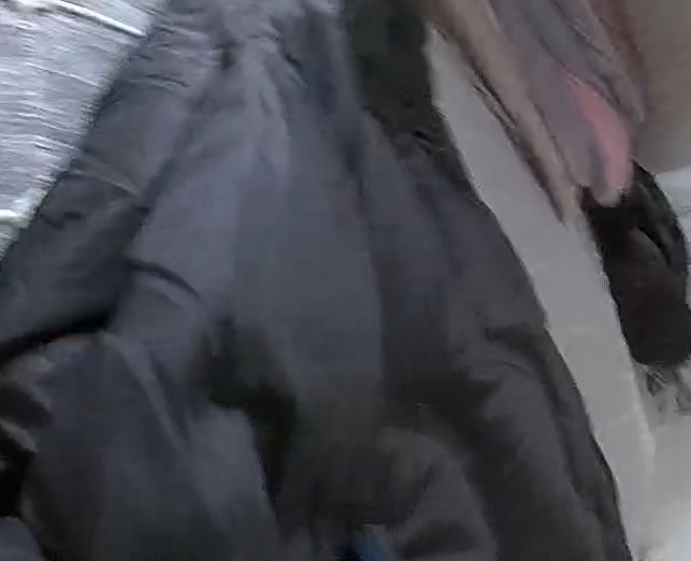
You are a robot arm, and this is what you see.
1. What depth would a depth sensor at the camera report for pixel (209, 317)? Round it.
Approx. 4 in.
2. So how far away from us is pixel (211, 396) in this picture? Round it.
Approx. 4 in.
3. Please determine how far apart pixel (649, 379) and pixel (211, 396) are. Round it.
Approx. 73 in.
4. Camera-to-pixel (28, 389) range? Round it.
Approx. 3 in.
